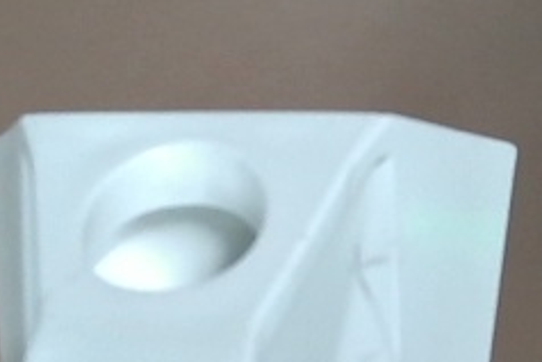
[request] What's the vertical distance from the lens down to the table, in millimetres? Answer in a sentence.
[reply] It's 502 millimeters up.
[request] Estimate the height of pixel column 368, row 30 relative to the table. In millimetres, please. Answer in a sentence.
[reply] It's 0 millimeters up.
